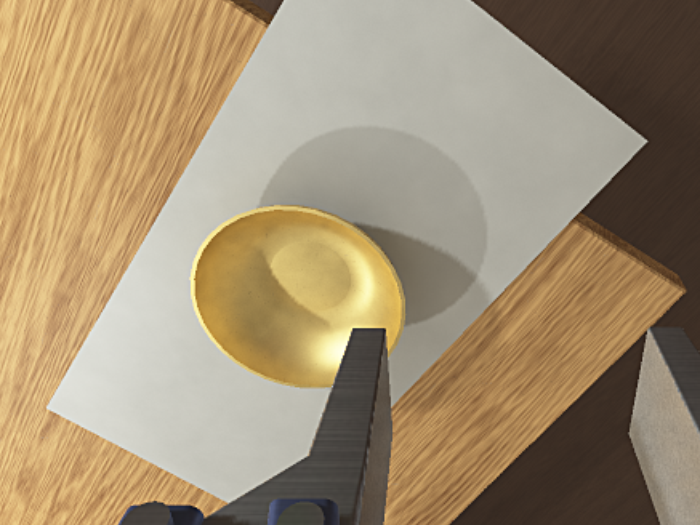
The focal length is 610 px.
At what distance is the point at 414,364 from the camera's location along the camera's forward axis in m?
0.524

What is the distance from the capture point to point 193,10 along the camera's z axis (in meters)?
0.410

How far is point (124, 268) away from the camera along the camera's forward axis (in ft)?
1.742

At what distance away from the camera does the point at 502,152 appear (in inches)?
16.27

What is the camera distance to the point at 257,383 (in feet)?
1.860

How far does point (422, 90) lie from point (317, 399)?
0.298m

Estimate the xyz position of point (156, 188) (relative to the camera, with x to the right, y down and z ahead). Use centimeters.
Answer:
(-14.5, -5.9, 48.6)

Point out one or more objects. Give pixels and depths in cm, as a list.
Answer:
- bowl [293, 292]: 50.4 cm

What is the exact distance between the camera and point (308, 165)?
0.448 m

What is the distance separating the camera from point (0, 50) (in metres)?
0.453

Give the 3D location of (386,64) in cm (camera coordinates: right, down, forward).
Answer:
(2.5, -13.3, 39.9)

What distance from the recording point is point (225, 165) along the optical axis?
0.462m
